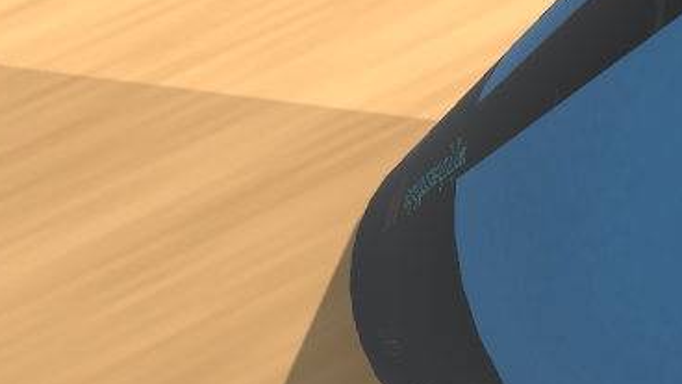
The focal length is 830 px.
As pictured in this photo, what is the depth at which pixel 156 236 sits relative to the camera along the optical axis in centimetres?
13.0

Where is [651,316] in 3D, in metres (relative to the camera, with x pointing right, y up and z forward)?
(0.016, -0.006, 0.045)

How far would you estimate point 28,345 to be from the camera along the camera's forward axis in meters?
0.124

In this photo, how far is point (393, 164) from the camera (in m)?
0.138

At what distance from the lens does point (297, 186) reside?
13.5cm

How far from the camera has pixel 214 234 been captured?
0.131 metres

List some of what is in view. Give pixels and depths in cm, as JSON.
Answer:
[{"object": "can", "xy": [655, 206], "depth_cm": 4.3}]

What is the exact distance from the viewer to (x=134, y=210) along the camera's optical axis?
130 mm

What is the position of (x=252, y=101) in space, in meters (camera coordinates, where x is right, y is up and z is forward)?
(-0.015, 0.015, 0.137)

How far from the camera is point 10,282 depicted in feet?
0.410

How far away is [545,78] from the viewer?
58 millimetres
